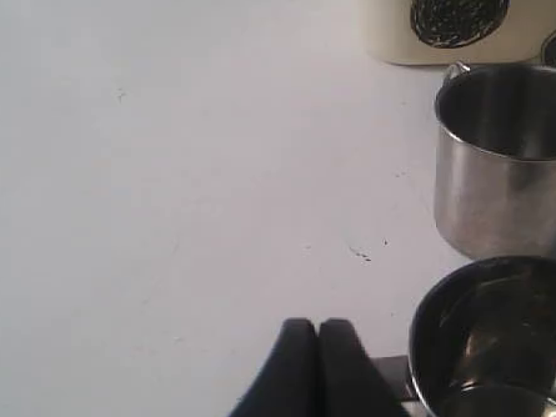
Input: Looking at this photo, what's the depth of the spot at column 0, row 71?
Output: It's about 560 millimetres away.
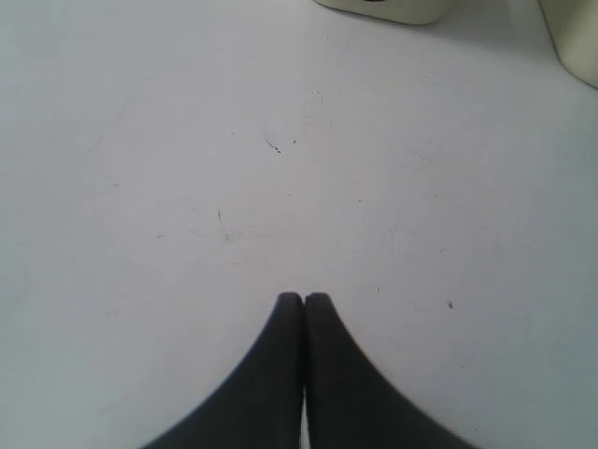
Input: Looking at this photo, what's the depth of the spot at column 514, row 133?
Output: It's about 371 millimetres away.
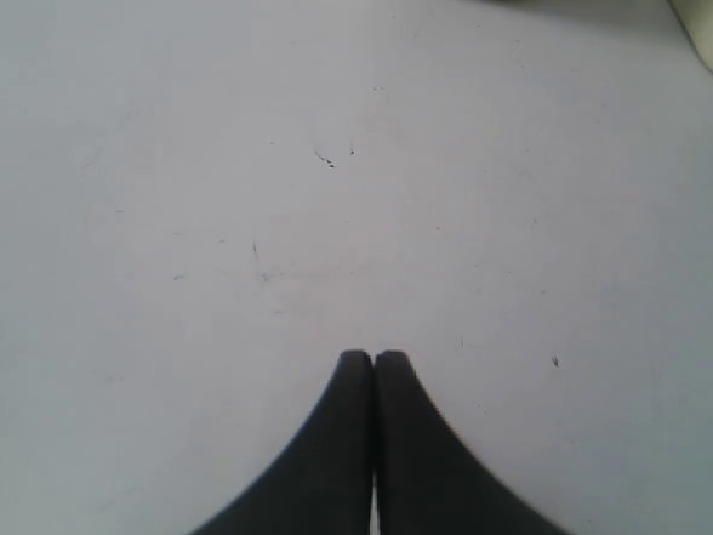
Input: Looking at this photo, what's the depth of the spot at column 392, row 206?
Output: It's about 299 millimetres away.
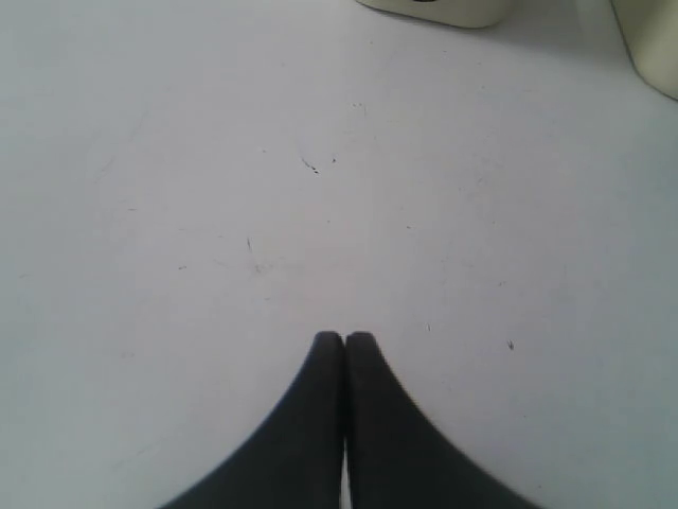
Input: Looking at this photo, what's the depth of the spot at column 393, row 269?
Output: It's about 274 millimetres away.
